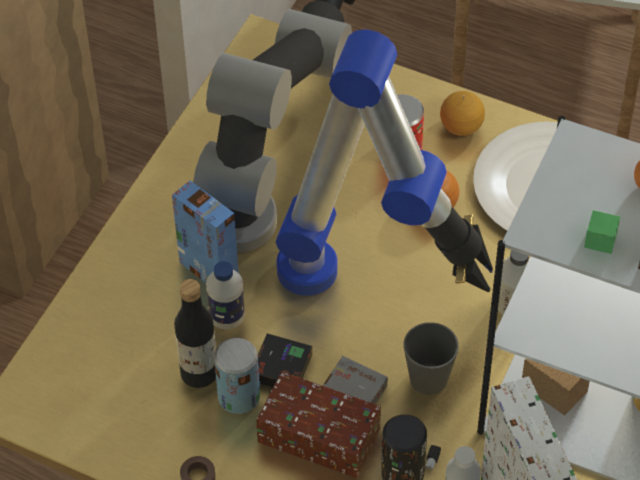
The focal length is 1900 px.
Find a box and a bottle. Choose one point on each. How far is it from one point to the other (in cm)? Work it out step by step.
Box: at (203, 231), depth ≈ 300.4 cm
Bottle: at (195, 338), depth ≈ 289.1 cm
Difference in the image plane ≈ 16.3 cm
Depth difference = 300.4 - 289.1 = 11.3 cm
Straight-line distance = √(difference in the image plane² + depth difference²) = √(16.3² + 11.3²) = 19.8 cm
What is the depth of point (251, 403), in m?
2.956
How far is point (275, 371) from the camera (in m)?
2.988
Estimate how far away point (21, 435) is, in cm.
295.2
